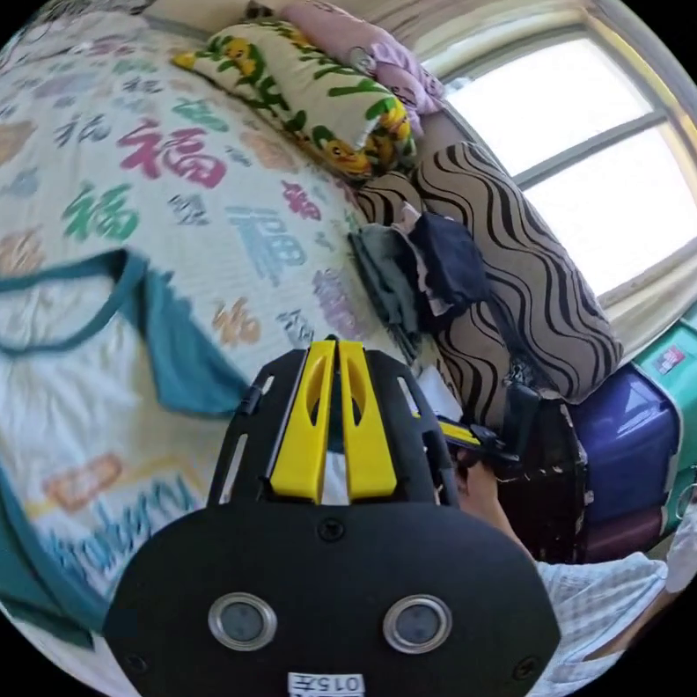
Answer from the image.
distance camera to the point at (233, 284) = 0.377 m
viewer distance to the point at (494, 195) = 0.814 m
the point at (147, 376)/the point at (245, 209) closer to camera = The point at (147, 376)
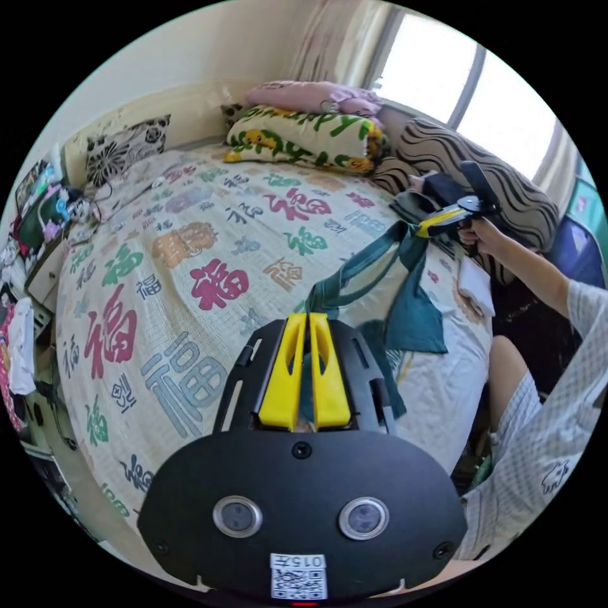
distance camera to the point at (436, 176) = 0.652 m
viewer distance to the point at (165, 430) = 0.246 m
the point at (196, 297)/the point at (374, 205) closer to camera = The point at (196, 297)
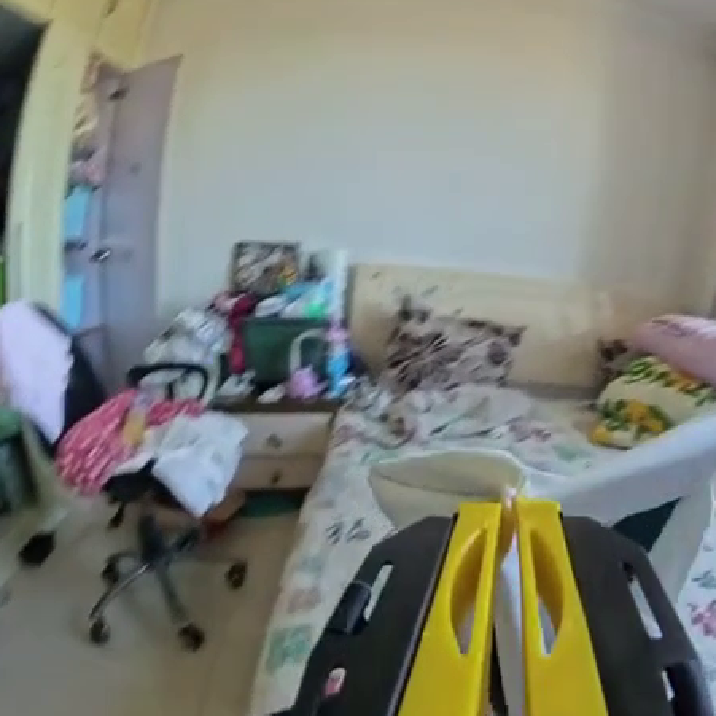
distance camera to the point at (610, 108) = 2.539 m
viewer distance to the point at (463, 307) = 2.767 m
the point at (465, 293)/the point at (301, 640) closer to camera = The point at (301, 640)
